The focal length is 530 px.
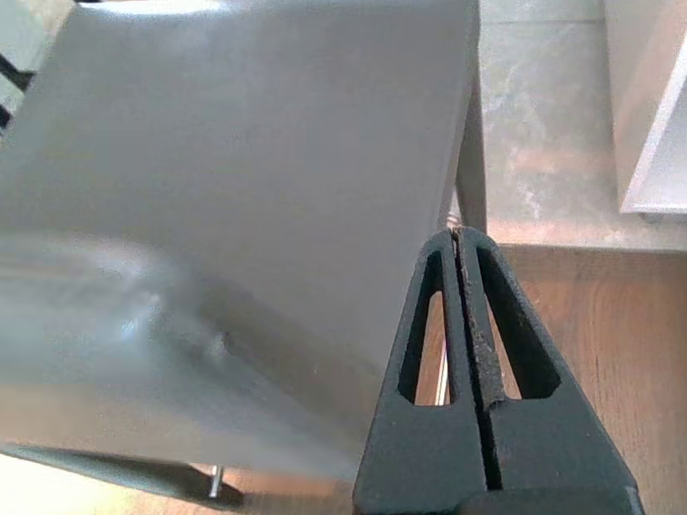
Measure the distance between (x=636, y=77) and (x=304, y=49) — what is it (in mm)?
540

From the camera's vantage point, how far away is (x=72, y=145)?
484 millimetres

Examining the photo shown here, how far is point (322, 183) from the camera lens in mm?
399

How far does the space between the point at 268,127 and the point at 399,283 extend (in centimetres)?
17.9

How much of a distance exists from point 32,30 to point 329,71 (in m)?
1.436

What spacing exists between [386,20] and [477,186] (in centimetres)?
27.6

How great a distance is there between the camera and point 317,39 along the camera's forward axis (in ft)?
1.547

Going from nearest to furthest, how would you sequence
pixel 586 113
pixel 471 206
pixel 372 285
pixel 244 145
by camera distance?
pixel 372 285 < pixel 244 145 < pixel 471 206 < pixel 586 113

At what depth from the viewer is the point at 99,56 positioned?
1.774 feet

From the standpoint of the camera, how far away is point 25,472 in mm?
1003

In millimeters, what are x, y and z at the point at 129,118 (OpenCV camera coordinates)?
(-181, -119, 481)

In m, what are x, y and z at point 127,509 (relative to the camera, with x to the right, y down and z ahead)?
(-0.354, 0.418, 0.920)

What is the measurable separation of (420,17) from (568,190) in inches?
25.60

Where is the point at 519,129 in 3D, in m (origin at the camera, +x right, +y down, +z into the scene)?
(0.371, -0.270, 1.080)

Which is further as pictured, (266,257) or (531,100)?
(531,100)

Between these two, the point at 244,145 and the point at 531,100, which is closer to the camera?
the point at 244,145

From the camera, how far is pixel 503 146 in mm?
1072

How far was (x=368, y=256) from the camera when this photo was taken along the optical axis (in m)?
0.362

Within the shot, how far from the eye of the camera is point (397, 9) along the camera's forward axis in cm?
46.5

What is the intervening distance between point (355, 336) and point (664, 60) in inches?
20.51

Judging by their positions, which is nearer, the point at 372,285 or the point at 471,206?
the point at 372,285

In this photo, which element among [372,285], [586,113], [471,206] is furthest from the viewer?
[586,113]

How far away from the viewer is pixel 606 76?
3.541ft
